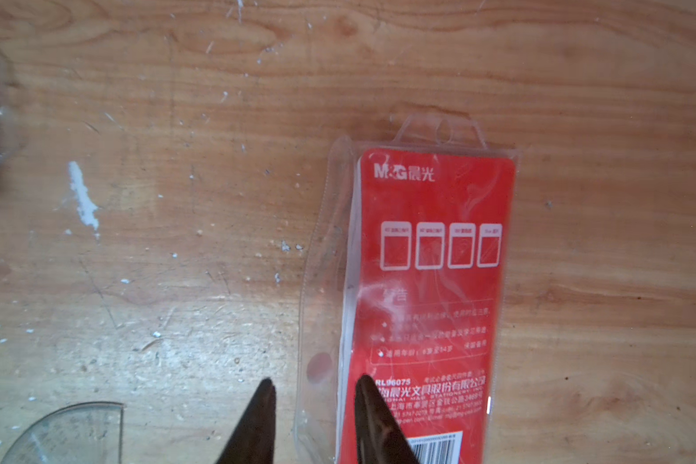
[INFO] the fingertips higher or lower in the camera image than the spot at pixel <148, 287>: Lower.
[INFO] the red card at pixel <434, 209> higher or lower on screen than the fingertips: Higher.
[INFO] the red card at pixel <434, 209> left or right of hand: Right.
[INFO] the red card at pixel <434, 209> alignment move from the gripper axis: 0.049 m to the right and 0.036 m up.
